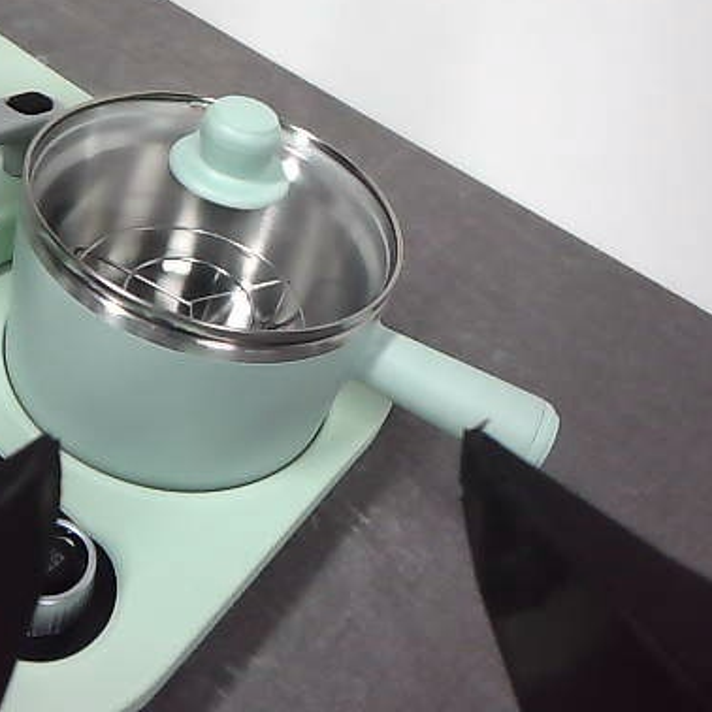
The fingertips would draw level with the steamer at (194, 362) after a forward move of 0.16 metres.
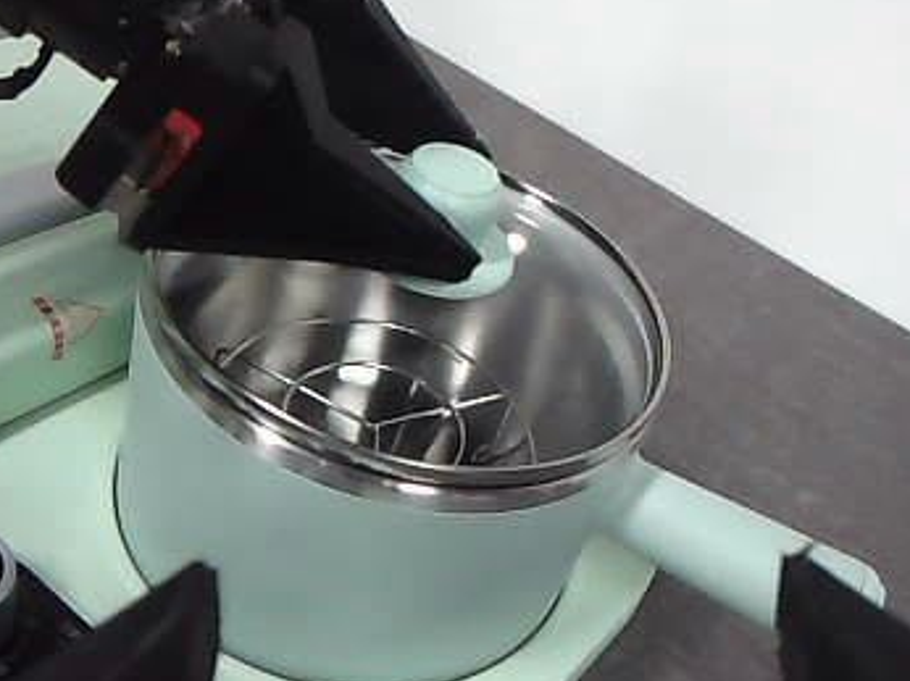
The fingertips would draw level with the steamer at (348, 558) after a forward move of 0.16 metres.
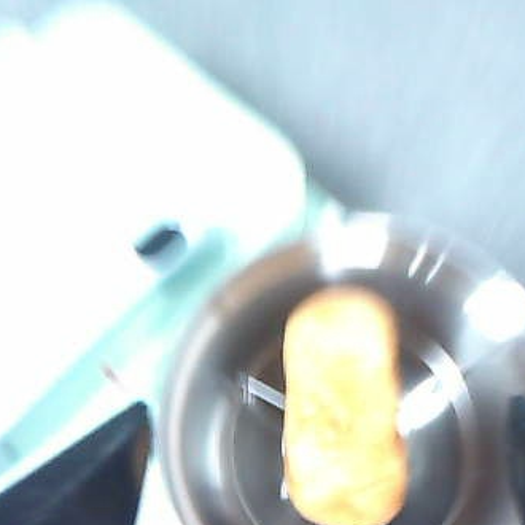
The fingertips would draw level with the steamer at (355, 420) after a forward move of 0.12 metres.
